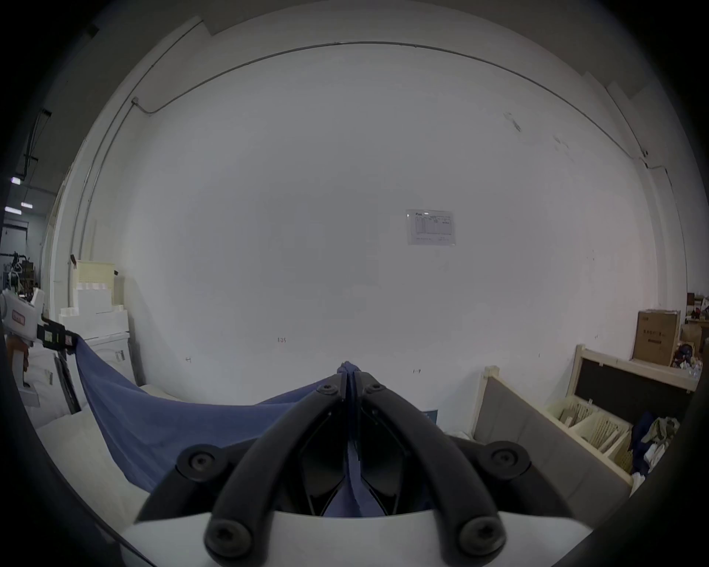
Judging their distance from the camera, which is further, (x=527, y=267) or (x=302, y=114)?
(x=302, y=114)

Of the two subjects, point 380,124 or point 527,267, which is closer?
point 527,267

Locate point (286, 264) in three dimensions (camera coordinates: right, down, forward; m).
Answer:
(-0.306, -0.086, 0.900)

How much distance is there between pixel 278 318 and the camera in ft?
2.94

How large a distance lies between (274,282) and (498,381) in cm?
105.4

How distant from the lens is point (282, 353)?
2.914 feet

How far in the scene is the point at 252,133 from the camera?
92.9 centimetres

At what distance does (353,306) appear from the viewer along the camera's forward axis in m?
0.88

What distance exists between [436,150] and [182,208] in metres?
1.50

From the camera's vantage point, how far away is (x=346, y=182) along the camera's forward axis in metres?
0.89

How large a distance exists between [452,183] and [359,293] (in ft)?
2.25

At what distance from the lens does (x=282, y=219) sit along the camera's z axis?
0.91 metres

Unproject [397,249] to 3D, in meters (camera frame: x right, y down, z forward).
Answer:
(0.182, -0.148, 0.872)

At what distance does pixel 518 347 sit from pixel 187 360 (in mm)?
1820

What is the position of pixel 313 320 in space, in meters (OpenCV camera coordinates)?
(-0.180, 0.156, 0.885)

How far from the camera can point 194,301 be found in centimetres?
92.9

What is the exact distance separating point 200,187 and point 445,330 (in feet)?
5.04

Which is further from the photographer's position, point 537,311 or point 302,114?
point 302,114

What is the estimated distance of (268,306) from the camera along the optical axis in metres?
0.90

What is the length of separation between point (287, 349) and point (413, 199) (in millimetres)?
885

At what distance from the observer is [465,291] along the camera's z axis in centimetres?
84.9
